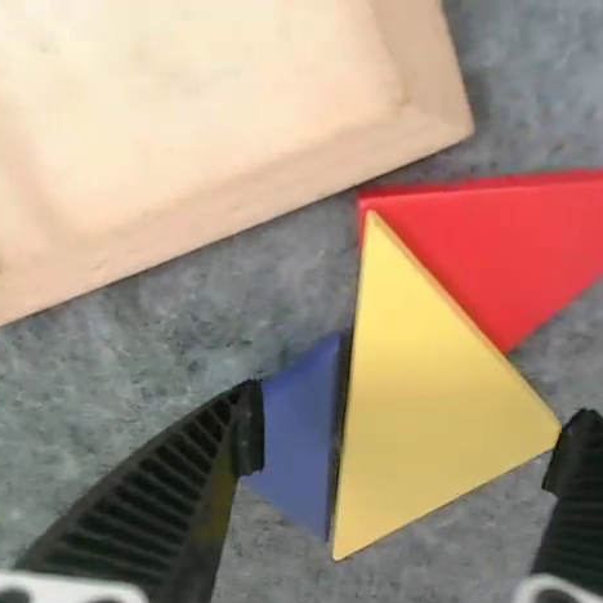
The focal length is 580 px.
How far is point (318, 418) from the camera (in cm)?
14.9
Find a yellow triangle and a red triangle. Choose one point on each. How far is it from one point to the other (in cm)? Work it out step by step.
Yellow triangle: at (423, 374), depth ≈ 13.5 cm
Red triangle: at (526, 246), depth ≈ 12.9 cm
Difference in the image plane ≈ 3.6 cm
Depth difference = 13.5 - 12.9 = 0.6 cm
Total distance = √(difference in the image plane² + depth difference²) = √(3.6² + 0.6²) = 3.6 cm
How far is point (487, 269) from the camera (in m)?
0.131
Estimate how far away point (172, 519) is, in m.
0.090
